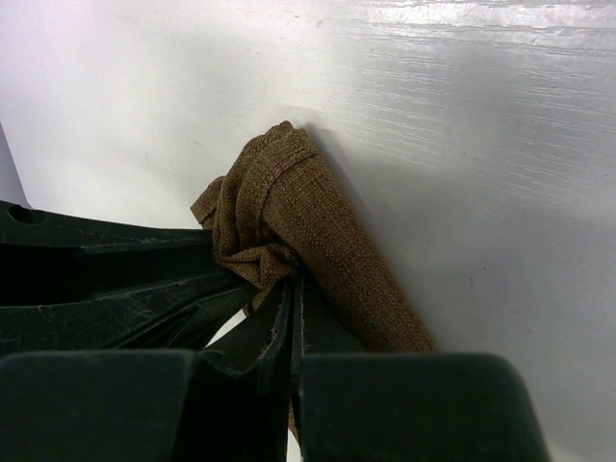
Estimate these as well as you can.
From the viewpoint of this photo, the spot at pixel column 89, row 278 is 5.0 in away.
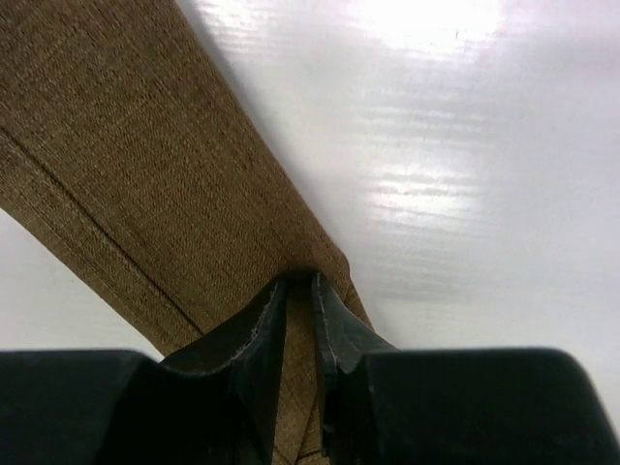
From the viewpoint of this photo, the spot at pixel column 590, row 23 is 5.0 in away.
